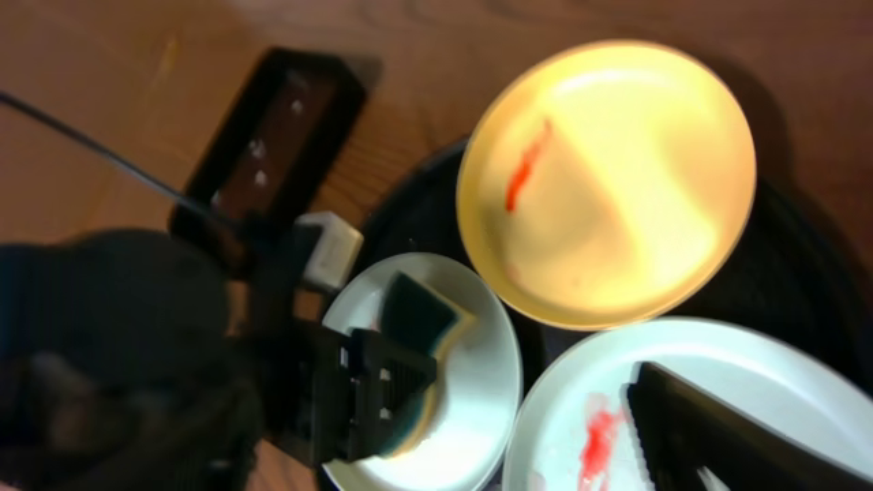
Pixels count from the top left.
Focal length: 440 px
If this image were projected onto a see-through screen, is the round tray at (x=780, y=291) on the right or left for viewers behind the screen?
Left
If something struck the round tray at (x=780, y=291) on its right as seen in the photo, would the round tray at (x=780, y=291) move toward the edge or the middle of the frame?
The middle
